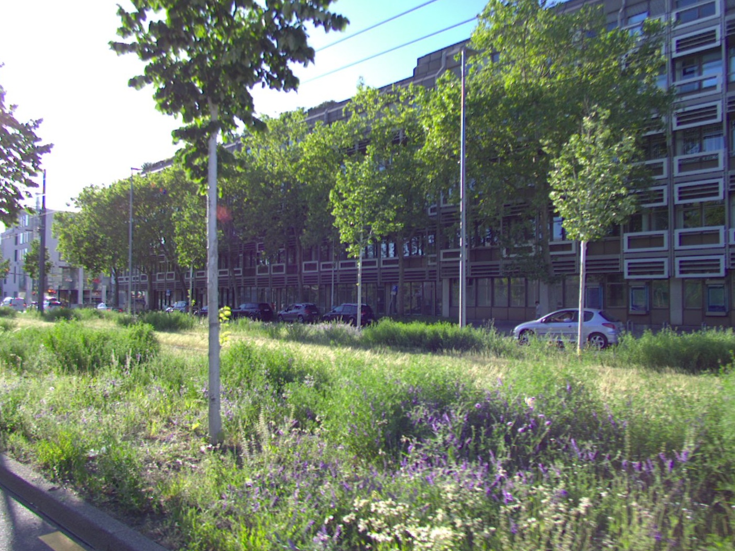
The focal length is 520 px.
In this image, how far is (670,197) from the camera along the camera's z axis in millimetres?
30715

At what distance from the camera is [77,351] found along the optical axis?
9.00 m

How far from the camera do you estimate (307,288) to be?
5490 centimetres

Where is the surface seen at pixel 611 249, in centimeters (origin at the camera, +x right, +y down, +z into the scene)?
(1493, -157, 3356)

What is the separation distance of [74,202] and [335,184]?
62100mm

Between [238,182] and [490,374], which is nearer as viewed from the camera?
[490,374]

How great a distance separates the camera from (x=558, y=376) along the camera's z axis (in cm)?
852

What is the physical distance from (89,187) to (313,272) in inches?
1486

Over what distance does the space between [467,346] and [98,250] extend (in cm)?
2604

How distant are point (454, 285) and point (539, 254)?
7.82m

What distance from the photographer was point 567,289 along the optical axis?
35312 millimetres

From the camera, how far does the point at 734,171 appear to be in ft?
95.4

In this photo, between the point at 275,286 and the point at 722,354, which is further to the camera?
the point at 275,286

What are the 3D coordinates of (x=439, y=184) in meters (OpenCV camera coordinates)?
(3.47, -4.31, 25.95)

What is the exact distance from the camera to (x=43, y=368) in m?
8.84

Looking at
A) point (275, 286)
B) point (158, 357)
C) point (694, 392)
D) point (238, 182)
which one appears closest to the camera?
point (694, 392)

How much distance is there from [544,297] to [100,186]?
50572 millimetres

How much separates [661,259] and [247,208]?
2996cm

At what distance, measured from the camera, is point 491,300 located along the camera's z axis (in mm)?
38481

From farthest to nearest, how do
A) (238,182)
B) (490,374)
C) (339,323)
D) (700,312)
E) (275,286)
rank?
(275,286)
(238,182)
(700,312)
(339,323)
(490,374)

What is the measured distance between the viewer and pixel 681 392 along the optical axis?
7352mm

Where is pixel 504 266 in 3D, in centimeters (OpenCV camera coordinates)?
(779, -47, 3075)

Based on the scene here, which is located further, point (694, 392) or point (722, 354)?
point (722, 354)
